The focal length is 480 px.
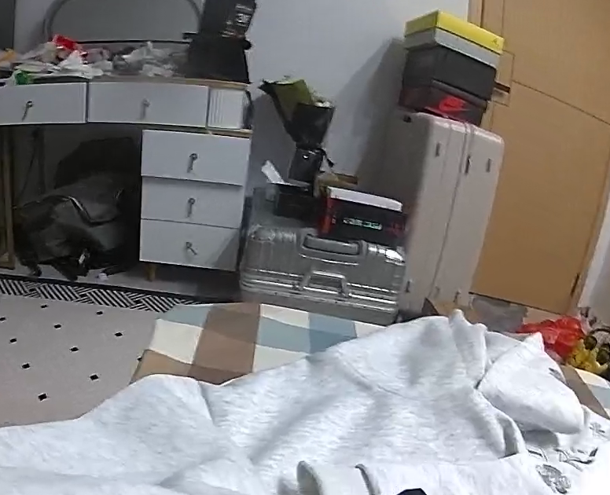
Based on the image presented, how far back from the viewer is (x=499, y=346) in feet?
1.146

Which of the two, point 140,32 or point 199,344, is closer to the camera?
point 199,344

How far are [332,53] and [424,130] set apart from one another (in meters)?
0.554

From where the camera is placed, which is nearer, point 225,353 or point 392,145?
point 225,353

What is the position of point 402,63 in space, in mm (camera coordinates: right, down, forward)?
(435, -767, 1875)

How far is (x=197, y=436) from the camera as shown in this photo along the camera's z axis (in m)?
0.202

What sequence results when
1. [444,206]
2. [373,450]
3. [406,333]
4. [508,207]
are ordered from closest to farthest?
[373,450] < [406,333] < [444,206] < [508,207]

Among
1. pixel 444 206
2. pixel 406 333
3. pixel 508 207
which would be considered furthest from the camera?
pixel 508 207

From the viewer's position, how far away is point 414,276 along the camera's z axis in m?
1.652

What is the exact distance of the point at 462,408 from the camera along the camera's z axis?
28.5cm

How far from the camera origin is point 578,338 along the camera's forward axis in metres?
1.782

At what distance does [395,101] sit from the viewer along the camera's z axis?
193.4 cm

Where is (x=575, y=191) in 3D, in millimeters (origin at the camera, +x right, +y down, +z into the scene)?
(1367, -348, 2138)

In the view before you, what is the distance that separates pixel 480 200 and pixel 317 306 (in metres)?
0.691

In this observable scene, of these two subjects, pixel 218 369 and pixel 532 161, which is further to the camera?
pixel 532 161

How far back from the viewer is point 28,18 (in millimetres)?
1635

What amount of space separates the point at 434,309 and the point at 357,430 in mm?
1413

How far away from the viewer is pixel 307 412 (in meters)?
0.259

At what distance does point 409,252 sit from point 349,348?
4.394 ft

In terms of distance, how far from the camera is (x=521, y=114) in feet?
6.584

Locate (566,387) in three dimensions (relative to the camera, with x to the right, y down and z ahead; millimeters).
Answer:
(205, 90, 318)

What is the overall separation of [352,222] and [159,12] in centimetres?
112.3

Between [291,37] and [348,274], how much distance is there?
1011 millimetres
